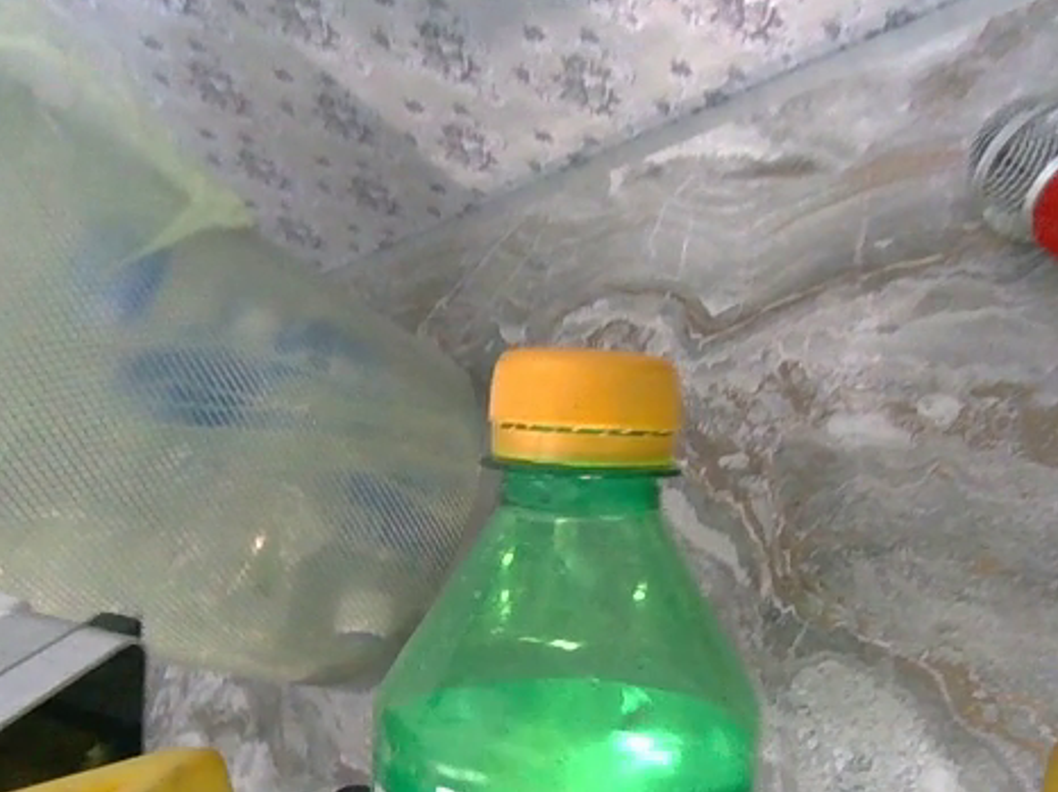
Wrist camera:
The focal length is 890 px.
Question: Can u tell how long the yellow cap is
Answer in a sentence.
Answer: Based on the photo, the length of the yellow cap is estimated at 1.2 inches.

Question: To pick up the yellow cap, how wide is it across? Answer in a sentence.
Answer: The real width of the yellow cap is roughly 0.7 inches.

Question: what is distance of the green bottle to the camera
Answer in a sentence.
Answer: The green bottle lies at roughly 4.8 inches from the camera.

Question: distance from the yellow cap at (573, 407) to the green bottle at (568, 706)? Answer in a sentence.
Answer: The segment joining the yellow cap at (573, 407) and the green bottle at (568, 706) has a length of 1.7 inches.

